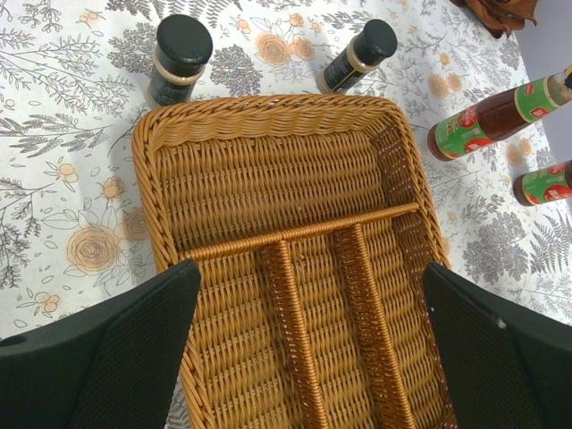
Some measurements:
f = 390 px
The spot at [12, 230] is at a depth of 31.9 centimeters.
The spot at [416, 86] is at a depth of 53.7 centimeters.
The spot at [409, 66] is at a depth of 53.9 centimeters.
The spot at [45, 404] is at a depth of 6.6 centimeters.
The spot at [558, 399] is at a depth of 6.4 centimeters.
